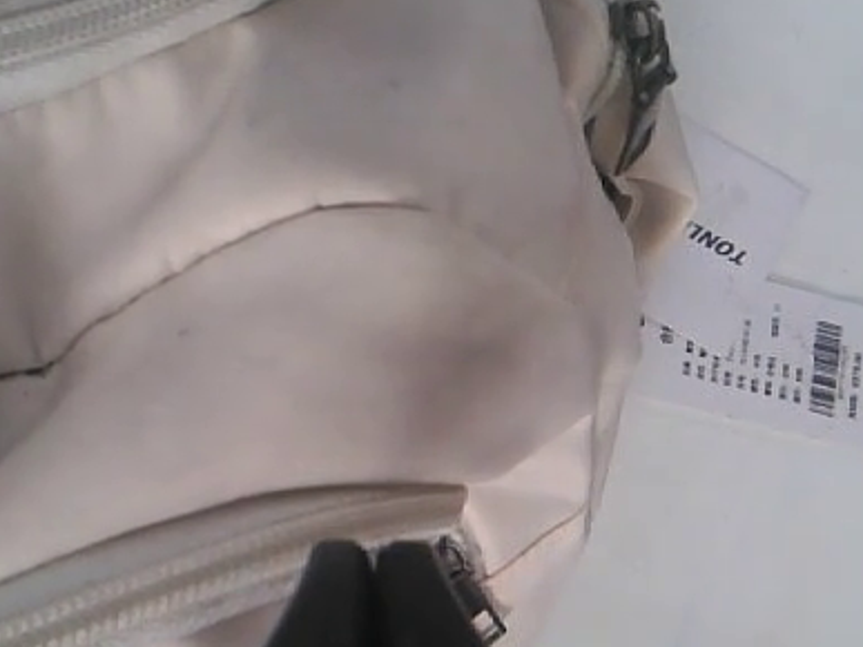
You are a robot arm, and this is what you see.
Starting at the middle of the photo, does the path to the barcode head away from or towards the left border? Answer in JSON.
=> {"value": "away from"}
If the barcode slid a bit rightward in the camera's view, would the room between it and the gripper become larger or smaller? Answer in JSON.
=> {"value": "larger"}
Suppose the bag at x=199, y=195 gets bumped leftward in the photo. Does that move it toward the centre? Answer in JSON.
=> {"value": "no"}
Which side edge, left or right, could the bag at x=199, y=195 reach with the shorter sideways trip? Answer in JSON.
=> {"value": "left"}
